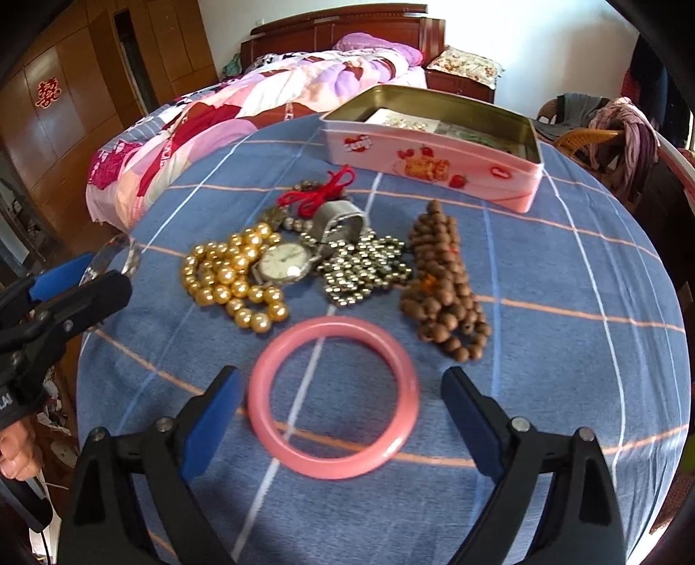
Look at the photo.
How much deeper does the point at <183, 183> sit in the image than the round table at <565, 283>, in centimetres? Tell me briefly.
It's 11.7 cm farther away.
What's the distance to the open pink tin at <435, 161> from the camera position, in centimetres? Tell me briefly.
That's 18.4 cm.
what is distance between the open pink tin at <435, 161> and the round table at <565, 283>
[centimetres] Tell me briefly.
Straight line: 13.6 cm.
Find the difference in distance from the camera, the point at <220, 119> versus the watch at <285, 265>. [centimetres] Tell me briefly.
Something like 49.5 cm.
Compute the depth of the point at <463, 324> in camera coordinates. [centimetres] Tell me briefly.
That's 11.8 cm.
Of the point at <142, 267> and the point at <329, 290>, which has the smaller depth? Tell me briefly.
The point at <329, 290>, it seems.
